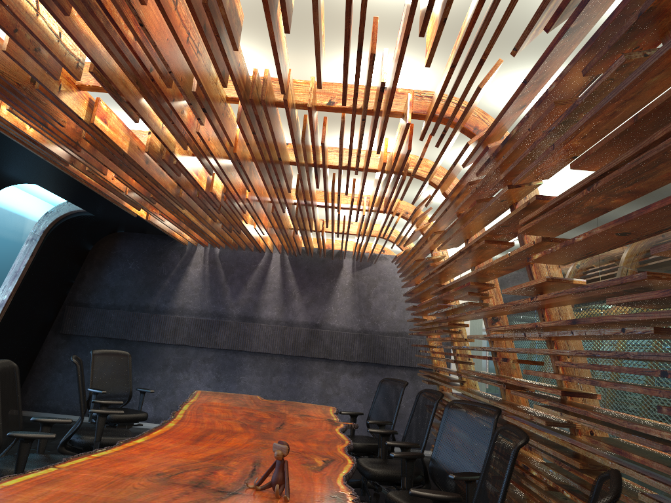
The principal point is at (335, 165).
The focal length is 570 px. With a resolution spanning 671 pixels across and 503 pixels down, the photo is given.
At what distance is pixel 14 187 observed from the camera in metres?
9.62

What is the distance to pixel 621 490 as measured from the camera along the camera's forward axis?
69.7 inches

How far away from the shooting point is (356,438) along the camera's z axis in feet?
20.8

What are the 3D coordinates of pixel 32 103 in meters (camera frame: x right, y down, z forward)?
(-2.08, -0.42, 3.94)

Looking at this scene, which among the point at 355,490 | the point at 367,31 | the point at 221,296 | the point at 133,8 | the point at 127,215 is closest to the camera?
the point at 133,8

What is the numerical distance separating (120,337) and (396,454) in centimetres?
660

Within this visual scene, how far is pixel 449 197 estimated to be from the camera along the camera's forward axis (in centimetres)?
456

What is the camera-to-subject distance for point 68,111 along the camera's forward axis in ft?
13.3

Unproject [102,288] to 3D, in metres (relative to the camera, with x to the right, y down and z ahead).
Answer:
(-3.95, 2.09, 9.74)

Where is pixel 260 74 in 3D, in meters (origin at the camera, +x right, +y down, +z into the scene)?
(-0.60, -0.73, 4.61)

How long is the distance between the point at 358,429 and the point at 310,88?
7294mm

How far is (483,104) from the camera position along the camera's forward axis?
15.7ft

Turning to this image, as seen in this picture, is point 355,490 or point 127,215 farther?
point 127,215

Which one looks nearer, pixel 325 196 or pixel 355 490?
pixel 325 196

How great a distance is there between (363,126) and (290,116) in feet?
1.55

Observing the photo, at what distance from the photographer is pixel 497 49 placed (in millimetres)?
3906

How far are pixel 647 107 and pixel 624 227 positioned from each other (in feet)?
1.78

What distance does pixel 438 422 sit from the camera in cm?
914

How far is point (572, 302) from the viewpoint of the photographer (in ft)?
9.92

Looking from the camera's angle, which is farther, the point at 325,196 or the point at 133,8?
the point at 325,196

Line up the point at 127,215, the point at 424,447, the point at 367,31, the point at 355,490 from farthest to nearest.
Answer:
1. the point at 127,215
2. the point at 355,490
3. the point at 424,447
4. the point at 367,31

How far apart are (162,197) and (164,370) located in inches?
165

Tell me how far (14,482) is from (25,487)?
106 millimetres
